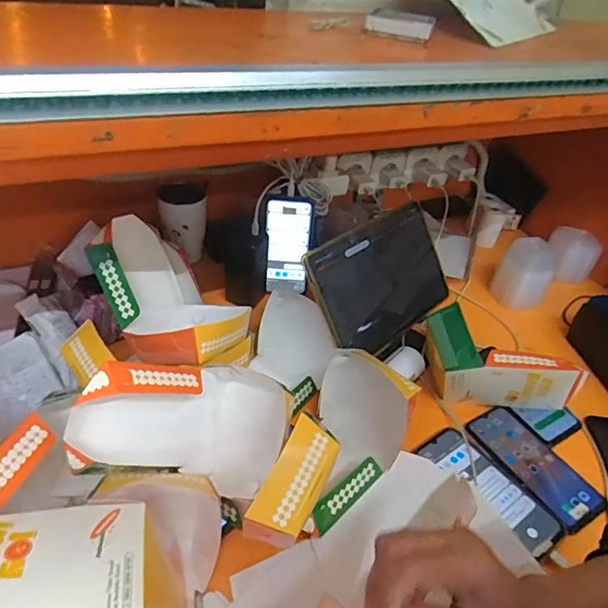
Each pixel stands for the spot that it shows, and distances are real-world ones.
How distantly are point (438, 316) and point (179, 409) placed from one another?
359mm

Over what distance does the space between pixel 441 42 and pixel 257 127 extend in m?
0.449

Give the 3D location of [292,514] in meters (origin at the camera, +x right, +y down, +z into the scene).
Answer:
(-0.010, 0.181, 0.433)

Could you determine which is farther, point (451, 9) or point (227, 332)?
point (451, 9)

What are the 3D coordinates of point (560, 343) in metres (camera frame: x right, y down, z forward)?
(0.423, 0.064, 0.812)

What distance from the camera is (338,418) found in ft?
2.114

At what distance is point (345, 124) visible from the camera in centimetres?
43.4

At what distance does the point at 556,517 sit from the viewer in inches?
22.32

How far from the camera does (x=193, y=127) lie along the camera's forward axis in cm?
37.8

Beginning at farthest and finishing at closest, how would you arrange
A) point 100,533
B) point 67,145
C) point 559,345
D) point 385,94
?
point 559,345 > point 385,94 > point 100,533 > point 67,145

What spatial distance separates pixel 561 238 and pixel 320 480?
2.400ft

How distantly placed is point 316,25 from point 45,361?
0.593 metres

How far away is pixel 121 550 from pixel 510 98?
1.787 feet

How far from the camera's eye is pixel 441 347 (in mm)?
651

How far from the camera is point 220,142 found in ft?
1.311

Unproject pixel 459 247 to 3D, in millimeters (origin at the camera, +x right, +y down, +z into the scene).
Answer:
(310, -113, 976)

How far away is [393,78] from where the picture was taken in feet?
1.493

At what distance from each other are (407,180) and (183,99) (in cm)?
69.6

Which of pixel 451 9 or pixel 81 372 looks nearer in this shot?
pixel 81 372

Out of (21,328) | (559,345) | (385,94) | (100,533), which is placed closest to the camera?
(100,533)

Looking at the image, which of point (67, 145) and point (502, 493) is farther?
point (502, 493)

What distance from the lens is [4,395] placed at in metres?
0.630

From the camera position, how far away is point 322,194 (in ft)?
2.871
